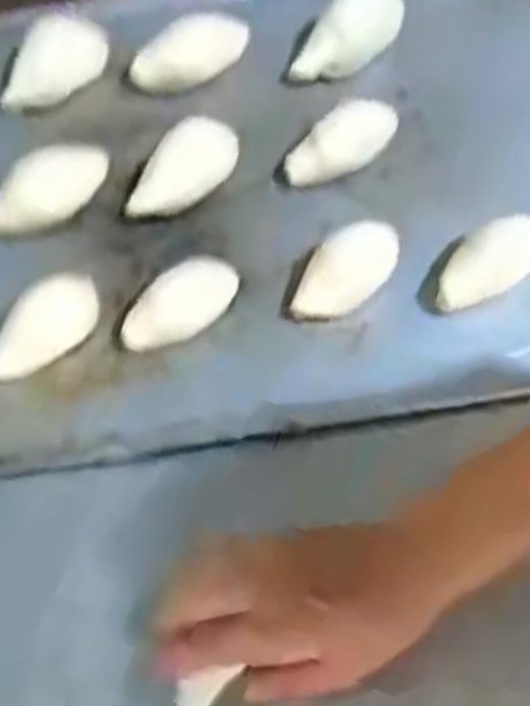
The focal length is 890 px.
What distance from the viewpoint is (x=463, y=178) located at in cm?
61.6

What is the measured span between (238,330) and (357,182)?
12.5 centimetres

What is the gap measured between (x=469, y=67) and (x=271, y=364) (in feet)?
0.83

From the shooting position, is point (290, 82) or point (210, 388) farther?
point (290, 82)

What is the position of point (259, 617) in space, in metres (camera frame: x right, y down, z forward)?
(-0.003, 0.139, 0.454)

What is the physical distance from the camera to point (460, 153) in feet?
2.05

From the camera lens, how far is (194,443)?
0.55 m

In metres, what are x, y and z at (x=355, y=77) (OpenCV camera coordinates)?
(0.062, -0.182, 0.646)

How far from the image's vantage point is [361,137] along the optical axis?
60.9 cm

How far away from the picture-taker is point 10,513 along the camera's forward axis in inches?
24.88

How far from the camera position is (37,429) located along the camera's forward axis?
54.0 centimetres

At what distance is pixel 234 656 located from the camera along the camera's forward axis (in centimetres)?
45.6

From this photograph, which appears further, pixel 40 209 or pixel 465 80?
pixel 465 80

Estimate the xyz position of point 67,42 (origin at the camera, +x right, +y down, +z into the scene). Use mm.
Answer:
(-128, -198, 631)

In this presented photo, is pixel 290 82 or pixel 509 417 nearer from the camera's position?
pixel 509 417

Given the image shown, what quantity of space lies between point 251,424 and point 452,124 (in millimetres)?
249

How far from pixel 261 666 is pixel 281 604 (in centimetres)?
3.7

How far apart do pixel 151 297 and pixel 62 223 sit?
80 mm

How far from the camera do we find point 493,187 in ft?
2.02

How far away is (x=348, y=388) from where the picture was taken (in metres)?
0.56

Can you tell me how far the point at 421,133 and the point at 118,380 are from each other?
261mm
